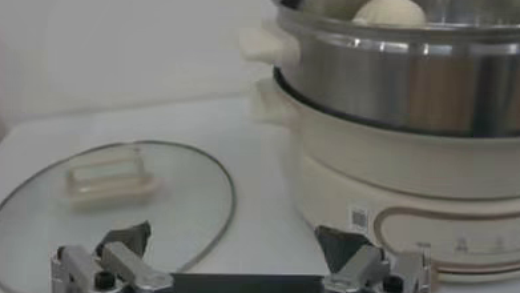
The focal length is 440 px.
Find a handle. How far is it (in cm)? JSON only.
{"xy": [269, 45], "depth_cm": 35.0}
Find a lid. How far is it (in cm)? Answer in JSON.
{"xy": [128, 184], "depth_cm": 48.6}
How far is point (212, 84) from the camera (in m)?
0.74
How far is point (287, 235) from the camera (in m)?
0.43
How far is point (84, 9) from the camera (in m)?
0.67
